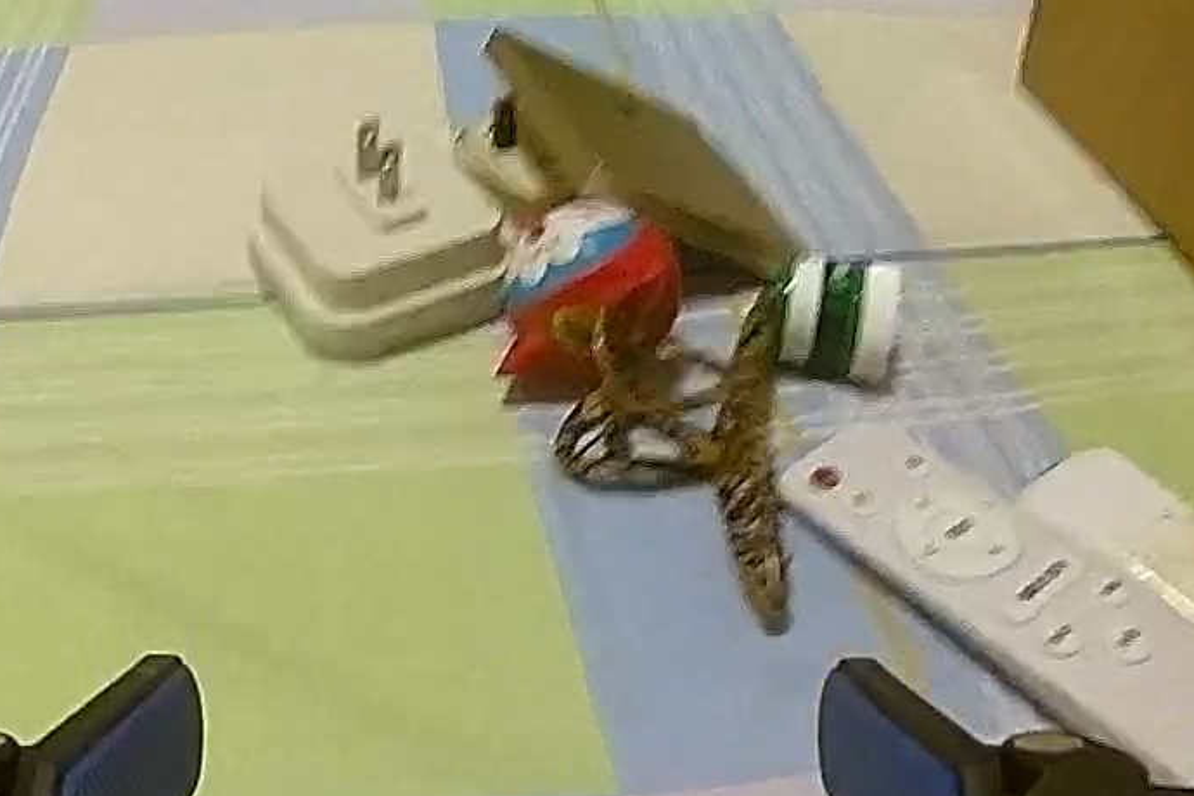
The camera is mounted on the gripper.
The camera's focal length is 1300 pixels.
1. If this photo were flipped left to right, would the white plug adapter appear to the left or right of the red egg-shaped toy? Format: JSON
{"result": "right"}
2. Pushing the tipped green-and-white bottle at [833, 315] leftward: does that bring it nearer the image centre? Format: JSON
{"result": "yes"}
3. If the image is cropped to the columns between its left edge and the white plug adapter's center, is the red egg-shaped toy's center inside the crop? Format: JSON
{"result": "no"}
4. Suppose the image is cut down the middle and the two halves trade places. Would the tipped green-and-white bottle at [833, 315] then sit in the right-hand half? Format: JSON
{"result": "no"}
